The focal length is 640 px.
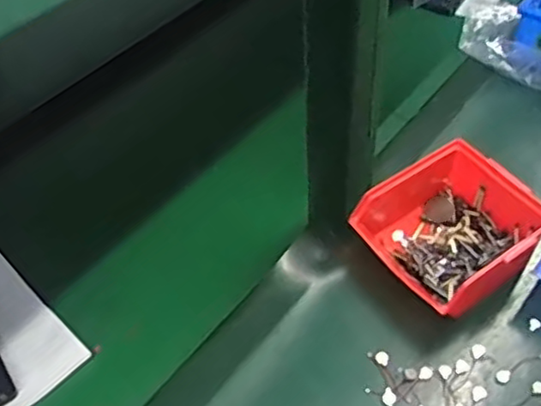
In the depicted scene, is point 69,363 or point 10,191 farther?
point 10,191

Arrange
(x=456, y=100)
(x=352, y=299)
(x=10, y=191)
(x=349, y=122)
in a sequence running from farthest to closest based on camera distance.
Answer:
(x=10, y=191)
(x=456, y=100)
(x=352, y=299)
(x=349, y=122)

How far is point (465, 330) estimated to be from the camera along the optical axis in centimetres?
52.1

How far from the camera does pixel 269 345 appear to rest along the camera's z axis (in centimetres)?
51.7

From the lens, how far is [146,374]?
511mm

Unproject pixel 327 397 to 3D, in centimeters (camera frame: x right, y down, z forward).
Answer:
(4.4, 14.8, 48.7)

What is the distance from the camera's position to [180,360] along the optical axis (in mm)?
513

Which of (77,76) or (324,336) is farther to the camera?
(77,76)

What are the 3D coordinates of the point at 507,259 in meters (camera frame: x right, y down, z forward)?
(0.183, 0.044, 0.486)

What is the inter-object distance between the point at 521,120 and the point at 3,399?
551 mm

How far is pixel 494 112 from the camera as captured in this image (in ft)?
2.260

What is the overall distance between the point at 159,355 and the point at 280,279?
0.118m

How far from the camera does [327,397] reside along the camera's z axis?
0.487 metres

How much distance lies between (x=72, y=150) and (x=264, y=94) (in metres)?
0.269

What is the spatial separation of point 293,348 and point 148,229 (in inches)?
7.61

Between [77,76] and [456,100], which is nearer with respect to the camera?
[456,100]

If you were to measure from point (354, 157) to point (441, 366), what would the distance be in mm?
179

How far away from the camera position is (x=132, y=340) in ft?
1.748

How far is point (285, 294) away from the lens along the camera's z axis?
54.8cm

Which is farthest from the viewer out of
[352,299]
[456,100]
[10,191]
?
[10,191]

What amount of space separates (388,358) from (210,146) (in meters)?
0.470

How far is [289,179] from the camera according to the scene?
2.071 feet

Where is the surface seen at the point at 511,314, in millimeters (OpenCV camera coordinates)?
(203, 94, 528)
